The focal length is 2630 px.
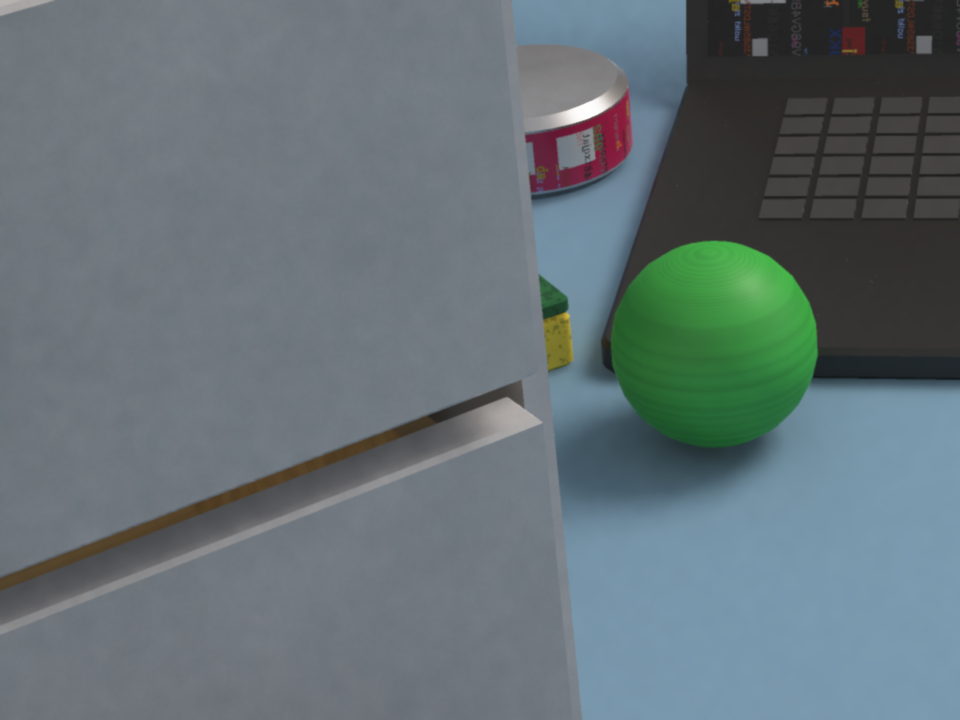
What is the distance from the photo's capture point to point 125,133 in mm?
411

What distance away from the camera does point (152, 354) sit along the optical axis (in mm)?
428

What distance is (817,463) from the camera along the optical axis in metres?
0.844

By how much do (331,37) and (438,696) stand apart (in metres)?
0.132

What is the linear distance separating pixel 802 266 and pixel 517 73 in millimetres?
494

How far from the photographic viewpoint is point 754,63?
1.095 meters

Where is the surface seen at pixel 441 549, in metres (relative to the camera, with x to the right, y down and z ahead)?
(-0.007, 0.034, 0.475)

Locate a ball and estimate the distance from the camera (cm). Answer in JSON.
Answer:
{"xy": [714, 344], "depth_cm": 81.8}

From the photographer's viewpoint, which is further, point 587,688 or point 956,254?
point 956,254

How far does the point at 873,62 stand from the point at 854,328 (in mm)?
221

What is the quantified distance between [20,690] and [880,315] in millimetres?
515

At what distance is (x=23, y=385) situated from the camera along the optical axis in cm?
41.8

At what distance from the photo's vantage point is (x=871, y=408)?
0.872m

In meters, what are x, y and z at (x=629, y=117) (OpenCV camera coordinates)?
(0.060, -0.098, 1.057)

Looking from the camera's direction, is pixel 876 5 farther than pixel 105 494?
Yes

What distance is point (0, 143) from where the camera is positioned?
0.400m

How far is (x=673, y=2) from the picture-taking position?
3.982 feet

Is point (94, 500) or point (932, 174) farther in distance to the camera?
point (932, 174)
